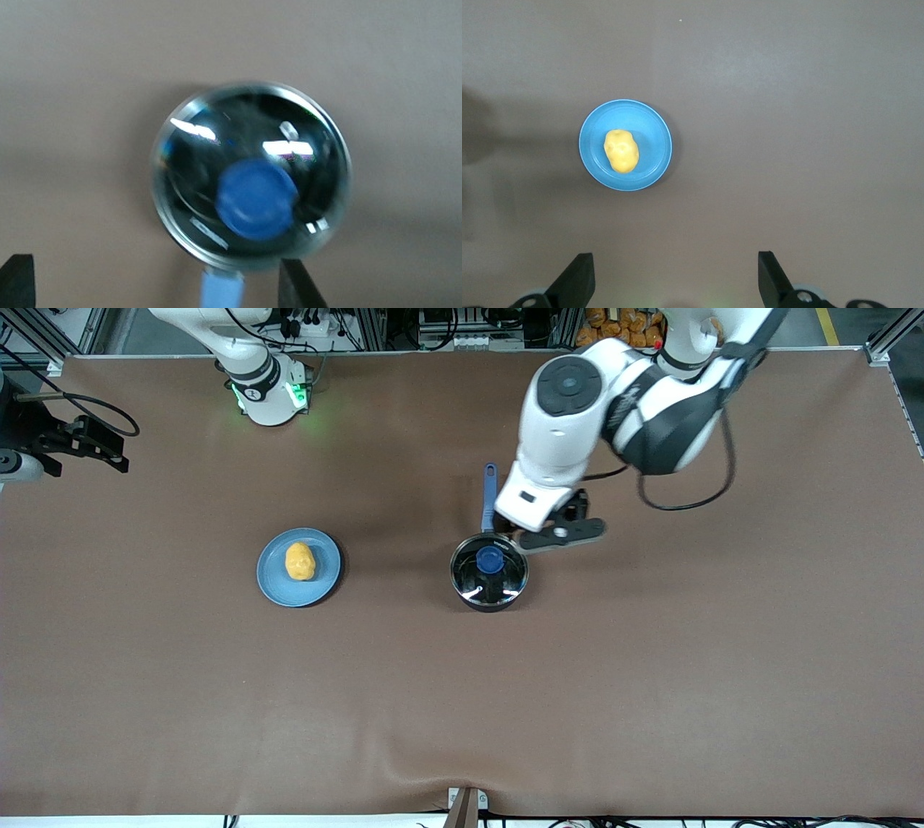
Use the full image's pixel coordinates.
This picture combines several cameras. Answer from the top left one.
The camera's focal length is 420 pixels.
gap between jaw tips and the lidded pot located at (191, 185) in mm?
216 millimetres
